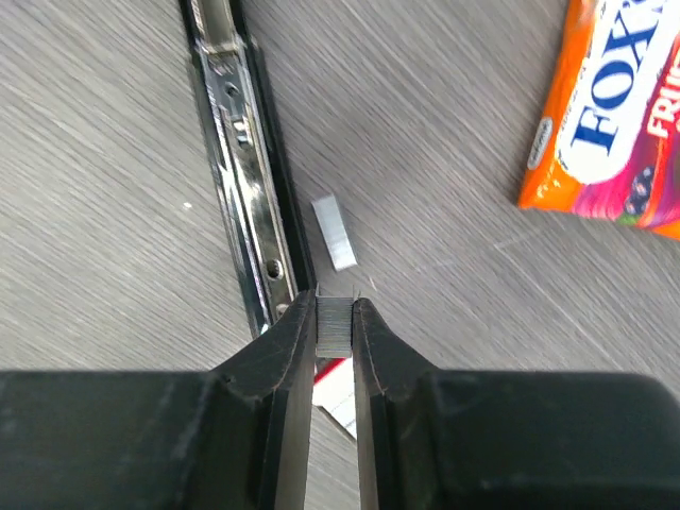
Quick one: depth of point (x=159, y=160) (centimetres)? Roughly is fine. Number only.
18

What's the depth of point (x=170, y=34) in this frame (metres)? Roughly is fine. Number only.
0.17

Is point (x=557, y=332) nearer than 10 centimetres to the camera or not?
no

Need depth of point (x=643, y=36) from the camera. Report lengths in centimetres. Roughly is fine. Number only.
18

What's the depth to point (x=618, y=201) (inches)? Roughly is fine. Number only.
8

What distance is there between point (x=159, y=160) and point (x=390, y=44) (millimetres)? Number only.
116

